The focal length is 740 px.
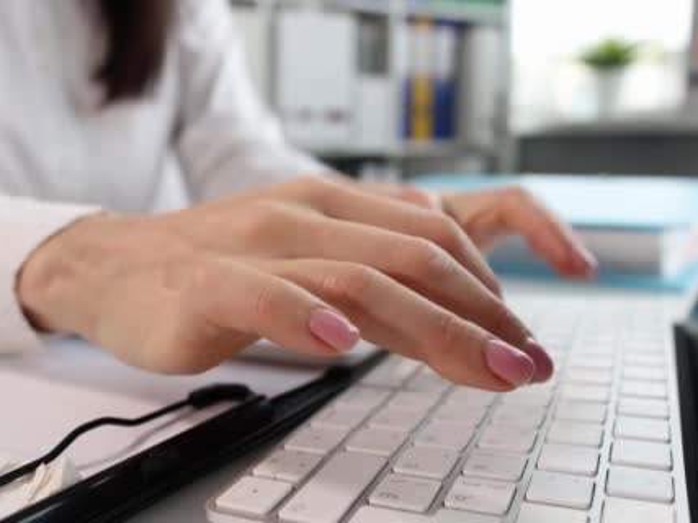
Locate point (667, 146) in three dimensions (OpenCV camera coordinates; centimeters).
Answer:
(77, -28, 183)

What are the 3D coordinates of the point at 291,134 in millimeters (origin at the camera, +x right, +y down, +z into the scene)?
(-129, -285, 1664)

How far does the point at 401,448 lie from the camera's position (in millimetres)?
276

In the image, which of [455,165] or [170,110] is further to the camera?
[455,165]

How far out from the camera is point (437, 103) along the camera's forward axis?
1.98m

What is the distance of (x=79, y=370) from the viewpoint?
1.31ft

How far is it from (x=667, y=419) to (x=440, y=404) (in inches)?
3.6

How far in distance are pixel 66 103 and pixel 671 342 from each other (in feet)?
2.11

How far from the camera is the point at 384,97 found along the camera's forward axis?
1.82 m

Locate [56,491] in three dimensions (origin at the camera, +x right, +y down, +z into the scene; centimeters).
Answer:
(-9, 7, 22)

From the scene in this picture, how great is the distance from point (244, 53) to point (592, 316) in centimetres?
119

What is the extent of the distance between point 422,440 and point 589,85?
1944 millimetres

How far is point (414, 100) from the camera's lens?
1.92m

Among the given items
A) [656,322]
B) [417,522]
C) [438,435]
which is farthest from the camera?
[656,322]

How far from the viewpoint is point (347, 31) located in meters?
1.71

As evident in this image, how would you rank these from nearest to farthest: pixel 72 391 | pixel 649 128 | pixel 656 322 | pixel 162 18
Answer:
pixel 72 391 → pixel 656 322 → pixel 162 18 → pixel 649 128

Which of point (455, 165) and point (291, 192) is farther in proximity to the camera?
point (455, 165)

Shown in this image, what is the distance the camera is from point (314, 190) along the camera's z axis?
374mm

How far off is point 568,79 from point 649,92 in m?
0.22

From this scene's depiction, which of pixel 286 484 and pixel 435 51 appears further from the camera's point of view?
pixel 435 51

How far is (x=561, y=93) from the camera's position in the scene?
220 cm

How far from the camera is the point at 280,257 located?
339mm

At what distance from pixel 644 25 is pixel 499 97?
0.43 metres
